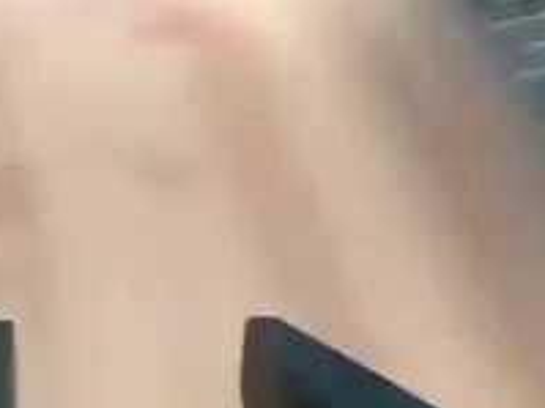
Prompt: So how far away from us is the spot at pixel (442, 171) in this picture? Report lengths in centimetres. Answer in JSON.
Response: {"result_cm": 38.9}

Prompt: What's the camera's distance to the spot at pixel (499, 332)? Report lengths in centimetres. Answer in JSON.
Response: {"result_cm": 35.4}

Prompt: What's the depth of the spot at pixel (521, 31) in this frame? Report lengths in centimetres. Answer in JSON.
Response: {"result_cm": 43.6}

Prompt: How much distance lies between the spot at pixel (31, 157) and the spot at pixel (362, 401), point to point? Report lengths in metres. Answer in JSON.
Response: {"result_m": 0.296}

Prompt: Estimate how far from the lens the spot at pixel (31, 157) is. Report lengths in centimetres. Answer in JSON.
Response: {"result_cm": 36.0}

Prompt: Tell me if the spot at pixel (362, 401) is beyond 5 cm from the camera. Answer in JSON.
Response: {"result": true}

